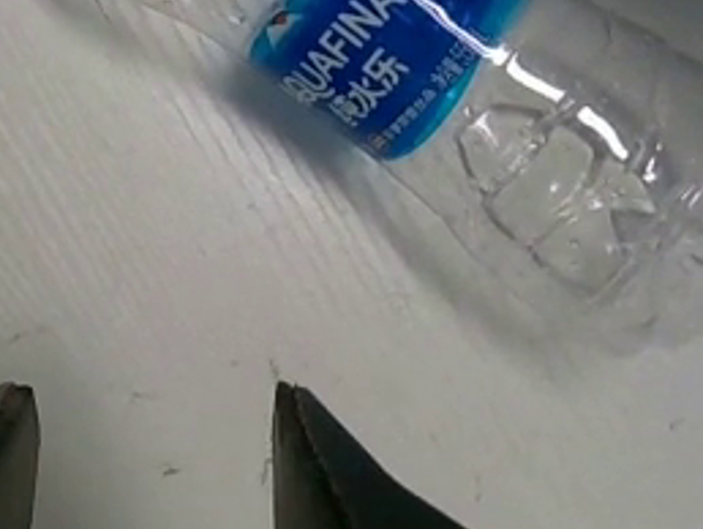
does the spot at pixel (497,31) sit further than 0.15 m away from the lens yep
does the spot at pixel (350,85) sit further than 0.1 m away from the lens yep
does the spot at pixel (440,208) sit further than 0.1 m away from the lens yep
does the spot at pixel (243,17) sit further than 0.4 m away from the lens nope
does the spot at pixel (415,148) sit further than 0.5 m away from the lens nope
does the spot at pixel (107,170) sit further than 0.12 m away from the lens yep
